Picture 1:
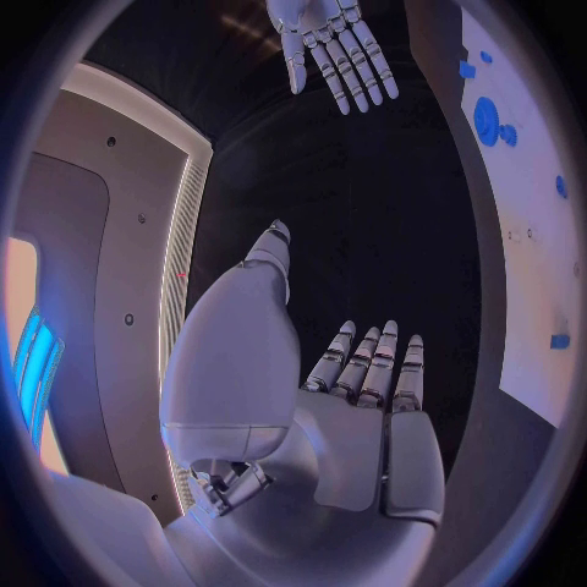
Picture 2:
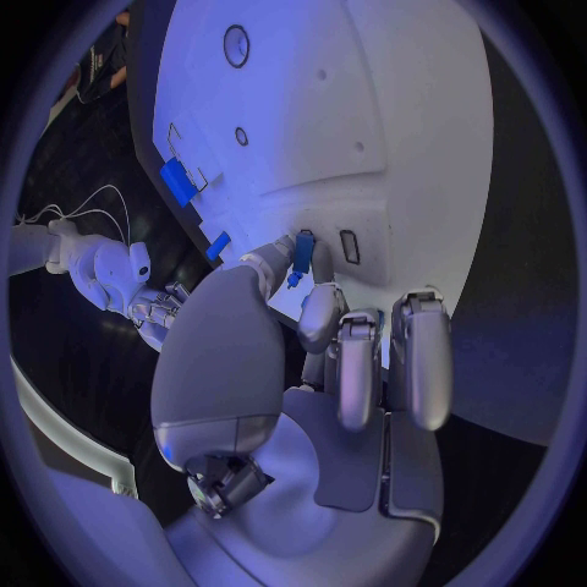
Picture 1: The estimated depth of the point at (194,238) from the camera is one thousand one hundred fifty-nine millimetres.
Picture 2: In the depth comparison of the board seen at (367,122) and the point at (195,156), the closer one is the board seen at (367,122).
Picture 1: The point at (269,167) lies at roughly seven hundred seventy-two millimetres from the camera.
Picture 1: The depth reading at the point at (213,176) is one thousand one hundred sixteen millimetres.
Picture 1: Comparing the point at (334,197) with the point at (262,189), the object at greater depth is the point at (262,189).
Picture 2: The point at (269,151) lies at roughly ninety-two millimetres from the camera.
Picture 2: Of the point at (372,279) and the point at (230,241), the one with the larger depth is the point at (230,241).
